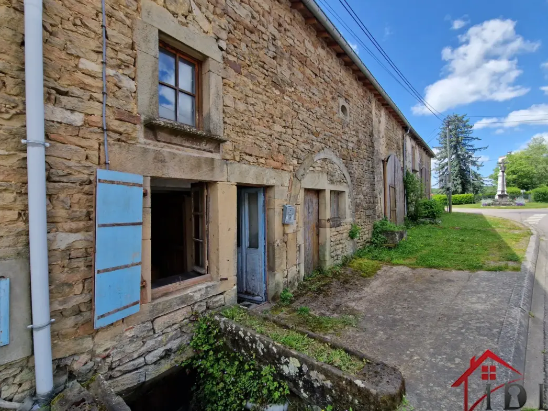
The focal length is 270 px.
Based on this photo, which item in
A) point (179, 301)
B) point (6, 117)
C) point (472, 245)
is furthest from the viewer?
point (472, 245)

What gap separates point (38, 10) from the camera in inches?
88.1

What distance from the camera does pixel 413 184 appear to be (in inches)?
500

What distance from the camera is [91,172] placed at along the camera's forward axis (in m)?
2.63

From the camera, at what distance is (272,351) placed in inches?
108

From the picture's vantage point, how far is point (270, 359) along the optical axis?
2764mm

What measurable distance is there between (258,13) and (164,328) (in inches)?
196

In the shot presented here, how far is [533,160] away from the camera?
35934 millimetres

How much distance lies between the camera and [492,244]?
8.50m

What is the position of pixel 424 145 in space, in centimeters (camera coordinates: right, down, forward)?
(956, -378, 1659)

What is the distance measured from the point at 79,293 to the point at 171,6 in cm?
339

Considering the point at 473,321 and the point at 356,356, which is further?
the point at 473,321

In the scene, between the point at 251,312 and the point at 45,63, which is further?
the point at 251,312

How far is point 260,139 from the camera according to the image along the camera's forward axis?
452cm

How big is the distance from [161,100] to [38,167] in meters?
1.58

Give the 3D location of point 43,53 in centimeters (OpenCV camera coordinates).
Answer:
(-200, -132, 238)

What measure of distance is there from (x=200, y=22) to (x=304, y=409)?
4.70 m

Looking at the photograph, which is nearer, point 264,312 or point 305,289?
point 264,312

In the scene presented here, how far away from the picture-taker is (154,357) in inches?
122

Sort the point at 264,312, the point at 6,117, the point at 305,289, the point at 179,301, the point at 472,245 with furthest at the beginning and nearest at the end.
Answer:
the point at 472,245 → the point at 305,289 → the point at 264,312 → the point at 179,301 → the point at 6,117

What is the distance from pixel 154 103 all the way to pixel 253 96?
1787 mm

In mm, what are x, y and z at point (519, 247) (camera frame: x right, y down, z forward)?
(7356, 1265, 7743)

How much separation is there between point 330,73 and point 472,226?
398 inches
